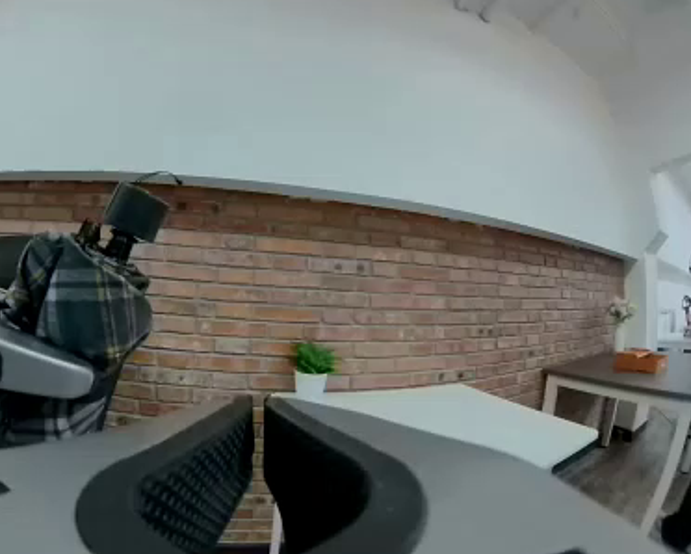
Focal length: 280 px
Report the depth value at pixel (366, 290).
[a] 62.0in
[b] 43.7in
[b] 43.7in
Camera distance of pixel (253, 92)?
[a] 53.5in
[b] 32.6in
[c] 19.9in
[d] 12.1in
[b] 32.6in
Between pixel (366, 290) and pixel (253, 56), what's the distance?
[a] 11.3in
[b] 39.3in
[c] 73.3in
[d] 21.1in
[b] 39.3in
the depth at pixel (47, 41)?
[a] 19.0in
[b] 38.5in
[a] 19.0in
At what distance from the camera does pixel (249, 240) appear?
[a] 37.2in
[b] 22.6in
[a] 37.2in
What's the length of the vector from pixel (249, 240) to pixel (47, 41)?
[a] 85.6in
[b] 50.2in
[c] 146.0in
[b] 50.2in
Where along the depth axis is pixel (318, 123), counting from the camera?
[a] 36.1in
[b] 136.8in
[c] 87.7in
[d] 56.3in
[a] 36.1in
